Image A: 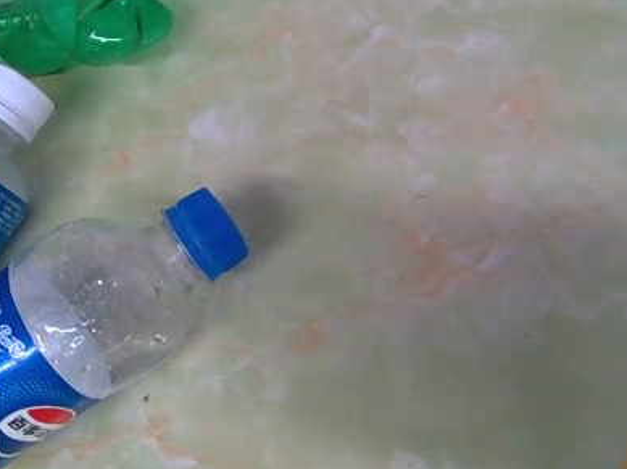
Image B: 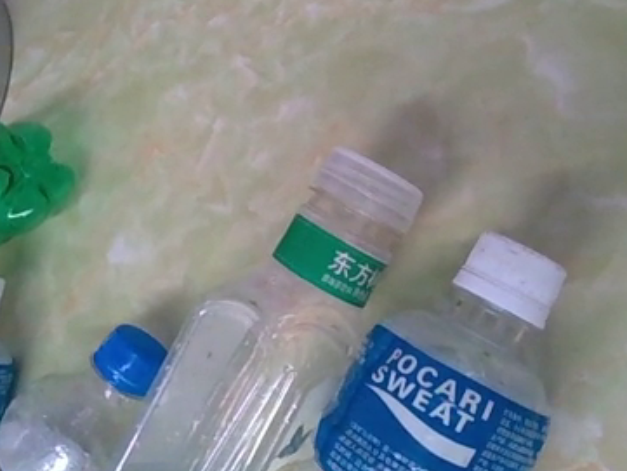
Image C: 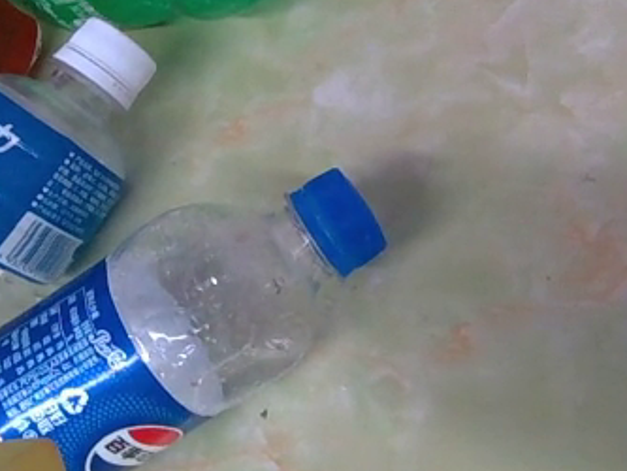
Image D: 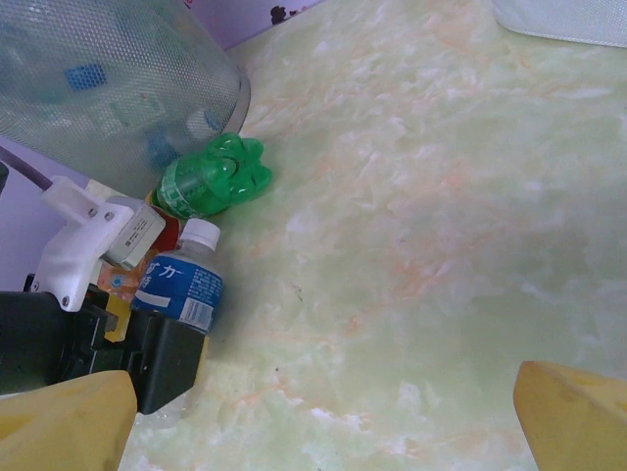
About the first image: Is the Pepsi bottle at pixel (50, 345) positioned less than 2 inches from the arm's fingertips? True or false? False.
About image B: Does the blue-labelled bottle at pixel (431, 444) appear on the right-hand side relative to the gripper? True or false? True.
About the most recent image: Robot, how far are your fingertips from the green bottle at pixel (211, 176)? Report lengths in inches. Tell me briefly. Estimated at 10.4 inches.
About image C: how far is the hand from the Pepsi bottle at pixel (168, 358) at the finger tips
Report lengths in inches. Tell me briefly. Around 4.7 inches to the Pepsi bottle at pixel (168, 358).
